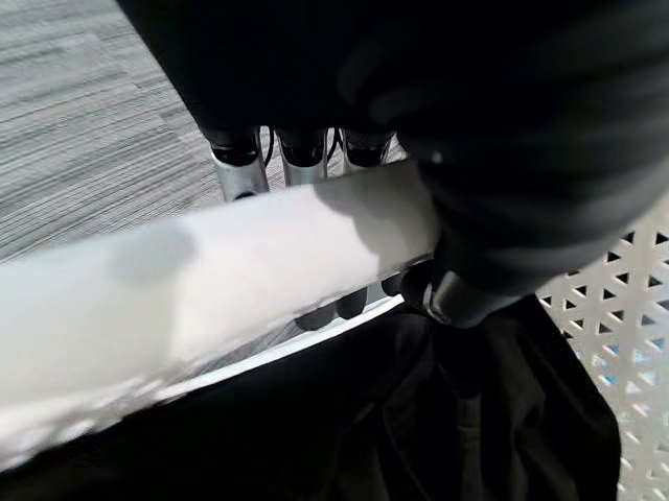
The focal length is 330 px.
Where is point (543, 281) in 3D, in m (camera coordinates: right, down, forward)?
(0.045, 0.003, 0.074)

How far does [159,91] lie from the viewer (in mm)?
646

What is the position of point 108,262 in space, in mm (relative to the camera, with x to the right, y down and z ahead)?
(-49, -1, 69)

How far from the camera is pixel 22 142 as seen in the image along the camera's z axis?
512mm

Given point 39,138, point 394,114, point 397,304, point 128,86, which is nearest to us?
point 394,114

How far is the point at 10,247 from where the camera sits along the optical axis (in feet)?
1.57

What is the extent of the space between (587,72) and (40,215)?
2.247ft

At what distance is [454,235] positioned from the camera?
7.7 cm

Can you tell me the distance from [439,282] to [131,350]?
7.9 centimetres

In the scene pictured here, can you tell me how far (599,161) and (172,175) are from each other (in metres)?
0.70

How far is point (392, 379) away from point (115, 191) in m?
0.62

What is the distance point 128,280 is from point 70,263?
0.035ft

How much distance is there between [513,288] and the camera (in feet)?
0.25

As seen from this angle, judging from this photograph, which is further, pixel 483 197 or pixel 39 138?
pixel 39 138

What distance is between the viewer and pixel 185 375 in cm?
8.7

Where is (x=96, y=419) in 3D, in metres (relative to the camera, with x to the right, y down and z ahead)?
(-0.061, 0.037, 0.082)

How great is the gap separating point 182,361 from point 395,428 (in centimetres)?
11.5

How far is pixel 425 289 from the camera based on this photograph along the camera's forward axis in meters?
0.11

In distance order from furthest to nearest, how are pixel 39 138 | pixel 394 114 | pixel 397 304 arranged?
pixel 39 138 → pixel 397 304 → pixel 394 114

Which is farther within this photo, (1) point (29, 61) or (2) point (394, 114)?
(1) point (29, 61)

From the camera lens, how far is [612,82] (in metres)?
0.04

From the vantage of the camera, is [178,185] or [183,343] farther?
[178,185]

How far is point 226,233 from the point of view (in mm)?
76
